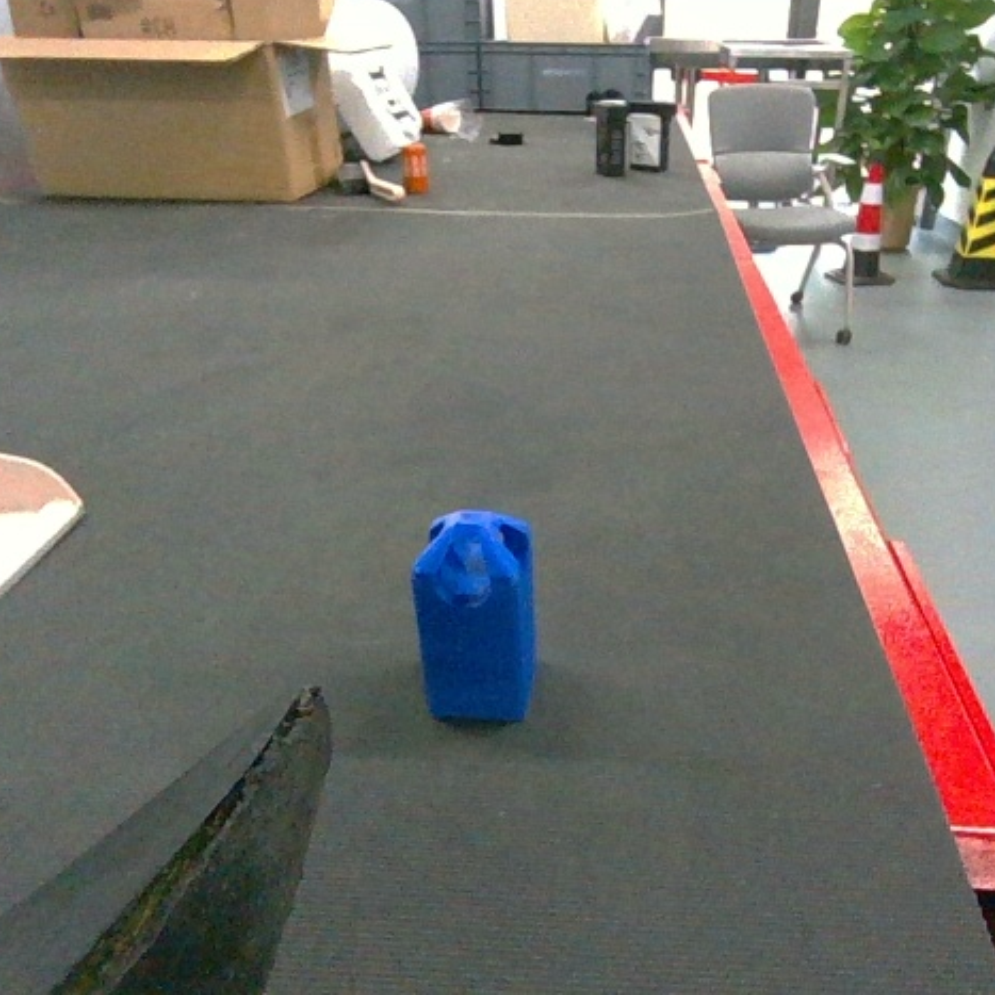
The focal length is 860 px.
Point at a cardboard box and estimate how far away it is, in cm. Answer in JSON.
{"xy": [109, 15], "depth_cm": 136.3}
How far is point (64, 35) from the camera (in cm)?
138.2
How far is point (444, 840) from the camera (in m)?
0.34
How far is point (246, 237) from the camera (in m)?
1.26
